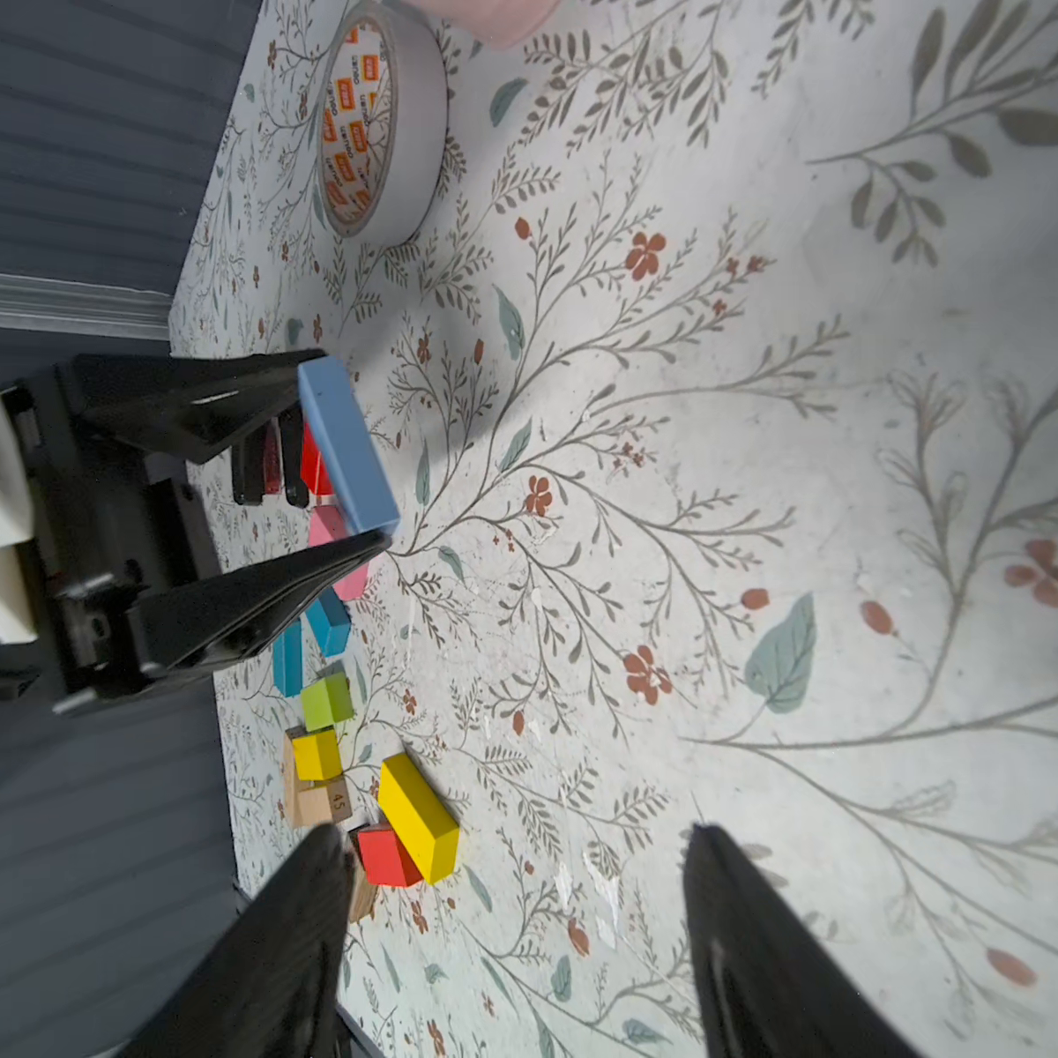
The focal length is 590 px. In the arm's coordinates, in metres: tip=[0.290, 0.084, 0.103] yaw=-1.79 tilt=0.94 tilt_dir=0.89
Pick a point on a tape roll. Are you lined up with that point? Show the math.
Tape roll: at (391, 185)
Going straight down, the gripper lands at: (812, 705)
Error right in the image ≈ -0.180 m
Error up in the image ≈ 0.171 m
Image right, in the arm's axes = (cos(yaw), sin(yaw)) = (cos(-1.79), sin(-1.79)) = (-0.217, -0.976)
Image up, in the arm's axes = (-sin(yaw), cos(yaw)) = (0.976, -0.217)
Move = error right × image right + error up × image up = -0.180 × (-0.217, -0.976) + 0.171 × (0.976, -0.217) = (0.206, 0.139) m
Goal = tip + move = (0.290, 0.084) + (0.206, 0.139) = (0.496, 0.223) m
Length of the move = √(0.206² + 0.139²) = 0.249 m
Lined up (within 0.02 m)? 0.249 ≥ 0.02, so no
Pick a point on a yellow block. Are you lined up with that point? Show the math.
Yellow block: at (415, 813)
Going straight down, the gripper lands at: (812, 705)
Error right in the image ≈ -0.196 m
Error up in the image ≈ -0.113 m
Image right, in the arm's axes = (cos(yaw), sin(yaw)) = (cos(-1.79), sin(-1.79)) = (-0.217, -0.976)
Image up, in the arm's axes = (-sin(yaw), cos(yaw)) = (0.976, -0.217)
Move = error right × image right + error up × image up = -0.196 × (-0.217, -0.976) + (-0.113) × (0.976, -0.217) = (-0.068, 0.216) m
Goal = tip + move = (0.290, 0.084) + (-0.068, 0.216) = (0.222, 0.300) m
Length of the move = √((-0.068)² + 0.216²) = 0.226 m
Lined up (within 0.02 m)? 0.226 ≥ 0.02, so no
